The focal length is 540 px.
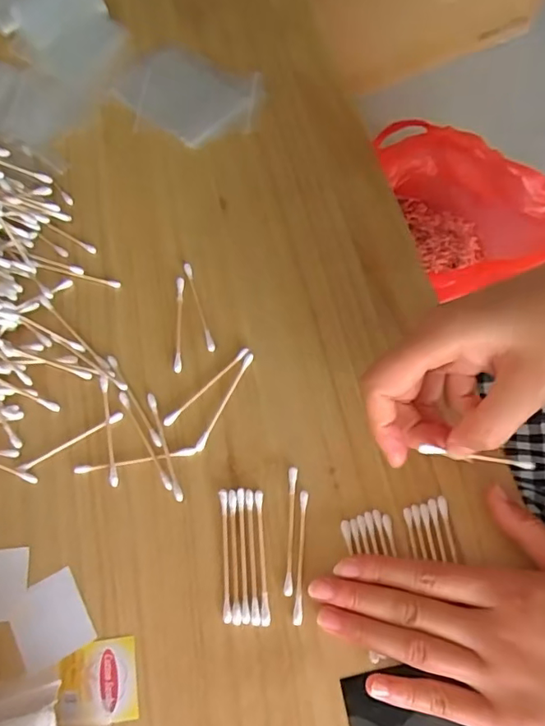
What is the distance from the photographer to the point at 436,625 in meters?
0.258

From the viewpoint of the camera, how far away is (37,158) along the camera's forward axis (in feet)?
1.438

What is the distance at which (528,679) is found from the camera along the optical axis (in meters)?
0.242

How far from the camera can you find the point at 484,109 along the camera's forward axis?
149.2 centimetres

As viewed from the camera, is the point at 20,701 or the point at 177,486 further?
the point at 177,486

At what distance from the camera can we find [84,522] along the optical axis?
0.301 m

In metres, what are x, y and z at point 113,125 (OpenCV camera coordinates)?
(-0.134, -0.198, 0.466)

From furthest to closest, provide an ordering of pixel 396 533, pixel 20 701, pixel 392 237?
1. pixel 392 237
2. pixel 396 533
3. pixel 20 701

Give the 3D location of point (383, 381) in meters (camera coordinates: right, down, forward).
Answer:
(0.052, 0.009, 0.259)

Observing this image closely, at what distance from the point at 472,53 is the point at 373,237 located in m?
1.292

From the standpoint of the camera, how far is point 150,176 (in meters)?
0.435

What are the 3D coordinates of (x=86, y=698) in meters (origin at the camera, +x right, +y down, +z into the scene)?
(-0.094, 0.169, 0.257)

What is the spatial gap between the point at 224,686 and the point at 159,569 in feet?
0.226

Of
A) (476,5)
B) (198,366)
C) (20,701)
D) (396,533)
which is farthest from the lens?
(476,5)

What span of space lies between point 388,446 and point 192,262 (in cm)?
20.3

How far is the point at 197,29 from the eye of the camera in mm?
528

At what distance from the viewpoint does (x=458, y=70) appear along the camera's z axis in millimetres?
1413

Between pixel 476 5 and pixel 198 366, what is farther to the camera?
pixel 476 5

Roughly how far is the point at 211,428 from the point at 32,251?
0.623 ft

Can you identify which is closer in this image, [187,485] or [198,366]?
[187,485]

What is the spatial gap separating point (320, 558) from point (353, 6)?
1307 millimetres

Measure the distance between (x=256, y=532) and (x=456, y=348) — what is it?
0.475 feet

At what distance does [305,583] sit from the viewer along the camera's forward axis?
0.280 m
